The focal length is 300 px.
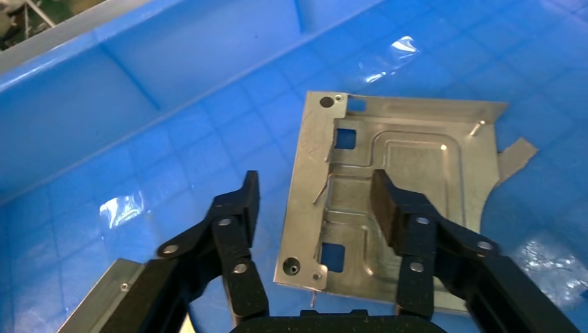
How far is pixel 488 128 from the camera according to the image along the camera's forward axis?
204 mm

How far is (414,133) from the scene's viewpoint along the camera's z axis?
0.208 meters

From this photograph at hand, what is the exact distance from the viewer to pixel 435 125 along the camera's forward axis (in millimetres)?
208

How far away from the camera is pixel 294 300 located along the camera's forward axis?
0.597 feet
